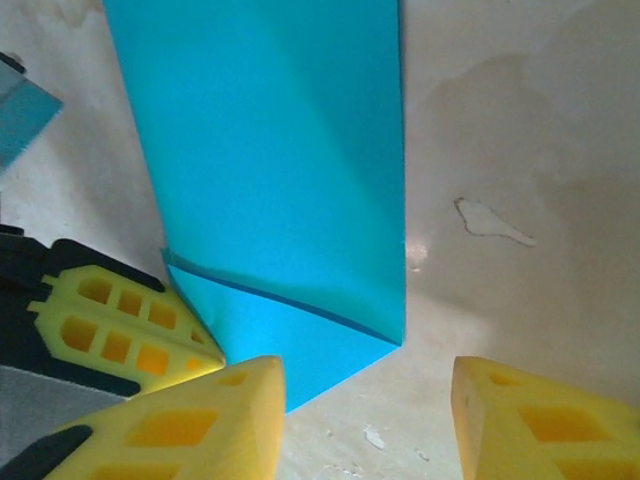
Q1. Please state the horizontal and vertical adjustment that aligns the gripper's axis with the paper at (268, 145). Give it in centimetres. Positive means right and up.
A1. (-2.6, 3.5)

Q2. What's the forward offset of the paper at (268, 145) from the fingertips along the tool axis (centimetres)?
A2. 4.7

